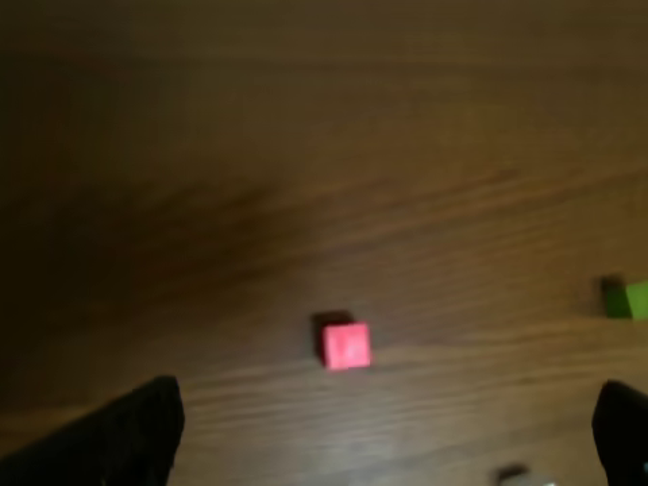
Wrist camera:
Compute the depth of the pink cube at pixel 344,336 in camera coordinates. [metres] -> 0.270 meters
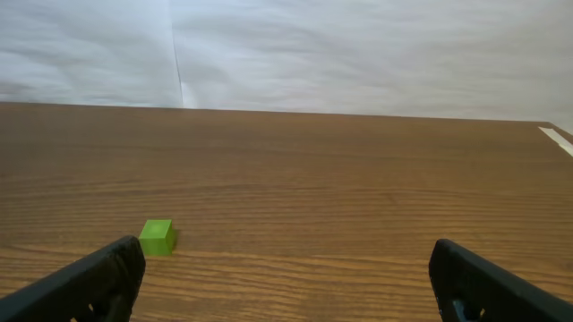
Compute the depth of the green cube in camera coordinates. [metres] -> 0.303 meters
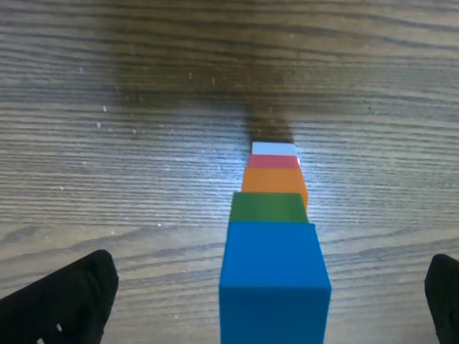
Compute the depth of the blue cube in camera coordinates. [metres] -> 0.080 meters
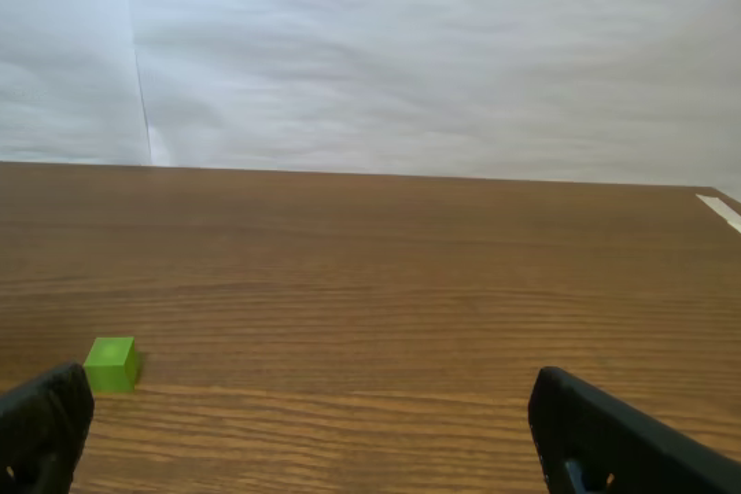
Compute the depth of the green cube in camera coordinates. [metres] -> 0.296 meters
